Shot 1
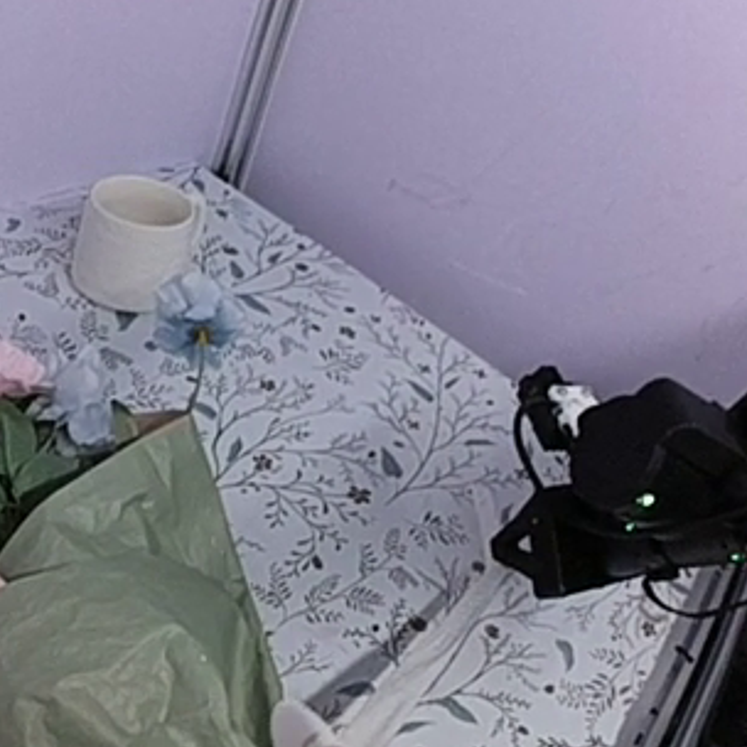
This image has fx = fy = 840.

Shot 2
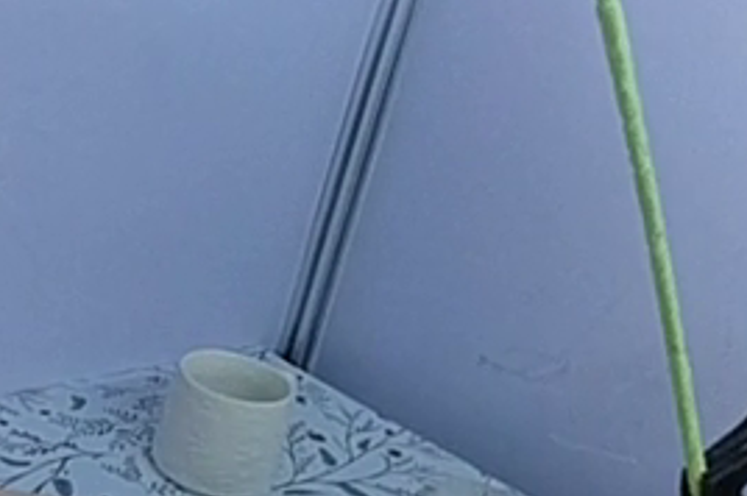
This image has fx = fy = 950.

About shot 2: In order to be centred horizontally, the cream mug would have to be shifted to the right.
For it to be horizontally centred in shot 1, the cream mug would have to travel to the right.
